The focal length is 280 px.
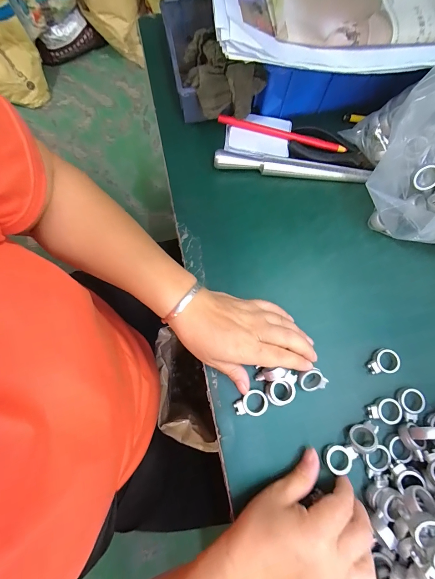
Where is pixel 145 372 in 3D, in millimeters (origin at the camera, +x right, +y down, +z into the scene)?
(-100, 116, 385)

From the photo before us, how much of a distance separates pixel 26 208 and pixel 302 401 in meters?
0.308

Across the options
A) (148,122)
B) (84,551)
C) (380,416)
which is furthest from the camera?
(148,122)

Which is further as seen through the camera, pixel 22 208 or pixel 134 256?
pixel 134 256

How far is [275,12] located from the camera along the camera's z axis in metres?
0.267

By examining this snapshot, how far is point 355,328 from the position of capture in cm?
32.0

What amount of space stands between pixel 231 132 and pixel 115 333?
290mm

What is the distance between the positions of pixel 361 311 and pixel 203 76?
1.048 ft

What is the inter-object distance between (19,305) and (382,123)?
1.345ft

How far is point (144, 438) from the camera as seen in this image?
0.370m

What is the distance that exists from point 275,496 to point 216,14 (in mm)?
435

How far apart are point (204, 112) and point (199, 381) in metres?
0.673

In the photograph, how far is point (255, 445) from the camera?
29.3 cm

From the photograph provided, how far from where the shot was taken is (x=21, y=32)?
1.172 m

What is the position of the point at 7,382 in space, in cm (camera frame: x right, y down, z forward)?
(-12.0, 5.4, 15.9)

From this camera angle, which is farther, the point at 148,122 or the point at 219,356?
the point at 148,122

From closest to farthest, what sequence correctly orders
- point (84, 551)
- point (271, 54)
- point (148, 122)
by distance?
point (84, 551)
point (271, 54)
point (148, 122)

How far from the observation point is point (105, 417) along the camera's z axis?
0.232m

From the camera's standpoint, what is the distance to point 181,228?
34.0 centimetres

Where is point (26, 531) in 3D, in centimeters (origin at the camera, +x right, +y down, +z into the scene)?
(-10.2, 13.0, 14.8)

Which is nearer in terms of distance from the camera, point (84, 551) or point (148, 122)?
point (84, 551)

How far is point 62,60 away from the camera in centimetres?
141.2

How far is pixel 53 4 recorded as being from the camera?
122.7 centimetres
